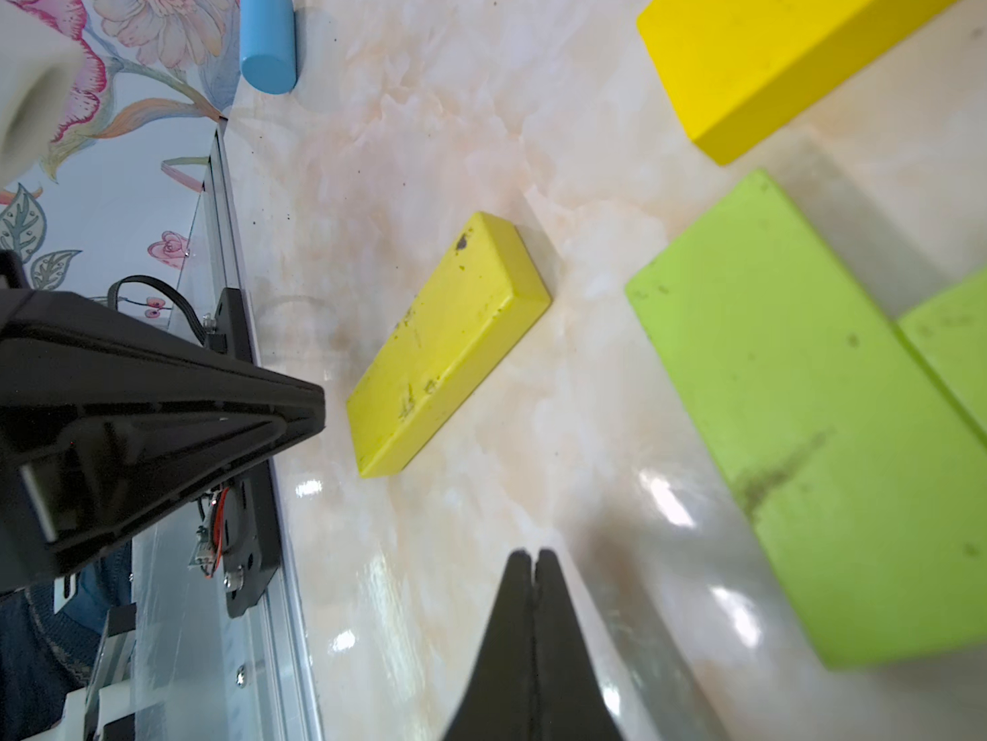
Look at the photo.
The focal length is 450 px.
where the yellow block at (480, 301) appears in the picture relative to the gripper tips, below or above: above
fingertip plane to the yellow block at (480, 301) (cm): 4
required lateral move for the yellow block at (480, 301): left
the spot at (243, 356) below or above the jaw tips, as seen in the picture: above
